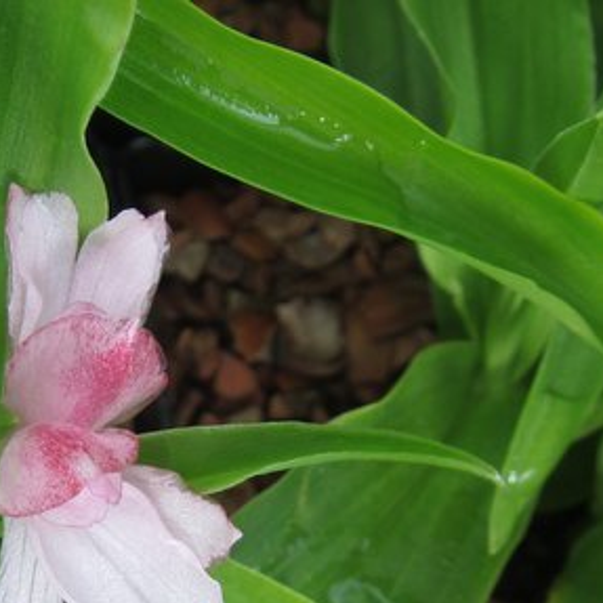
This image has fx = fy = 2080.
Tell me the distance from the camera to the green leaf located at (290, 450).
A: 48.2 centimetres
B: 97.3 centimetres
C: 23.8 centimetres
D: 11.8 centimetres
C
